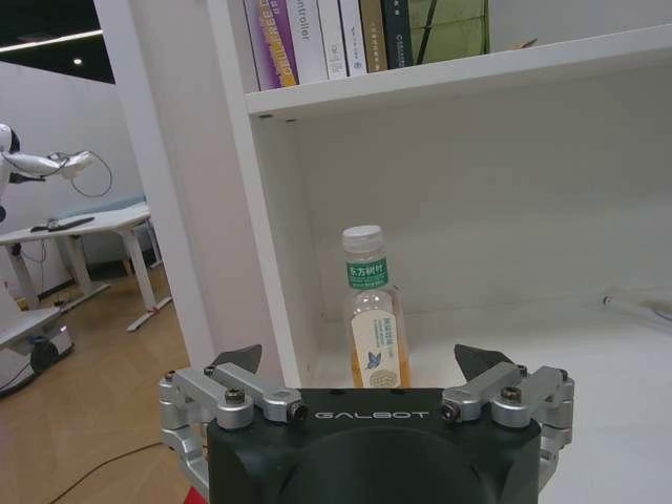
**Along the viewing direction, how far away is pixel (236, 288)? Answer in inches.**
27.5in

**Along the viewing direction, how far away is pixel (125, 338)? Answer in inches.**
101.4in

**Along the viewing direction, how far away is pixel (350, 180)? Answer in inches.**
24.8in

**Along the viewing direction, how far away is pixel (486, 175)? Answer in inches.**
24.0in

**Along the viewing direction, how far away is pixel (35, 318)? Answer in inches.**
92.1in

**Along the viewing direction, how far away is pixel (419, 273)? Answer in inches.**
26.1in

